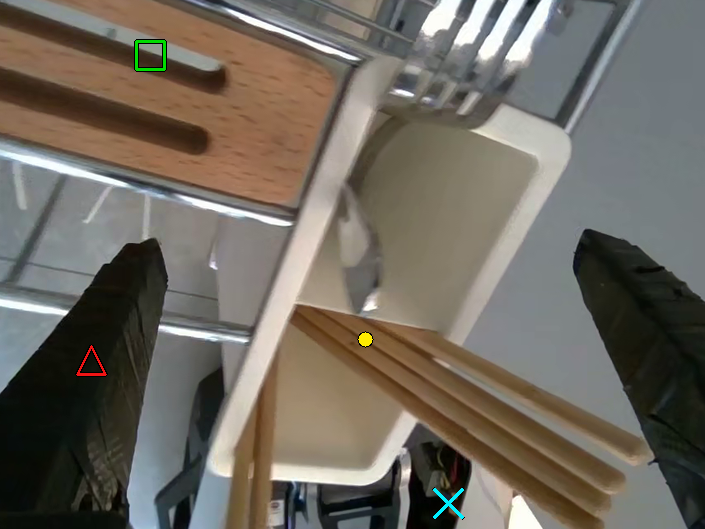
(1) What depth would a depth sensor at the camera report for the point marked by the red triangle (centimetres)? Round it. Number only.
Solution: 8
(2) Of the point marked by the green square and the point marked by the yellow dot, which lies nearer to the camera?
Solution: point marked by the green square
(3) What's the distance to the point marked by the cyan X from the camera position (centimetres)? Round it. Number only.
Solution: 86
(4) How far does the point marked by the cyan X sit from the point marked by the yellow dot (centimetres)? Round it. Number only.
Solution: 74
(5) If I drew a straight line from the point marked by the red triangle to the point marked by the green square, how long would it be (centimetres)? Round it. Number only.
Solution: 9
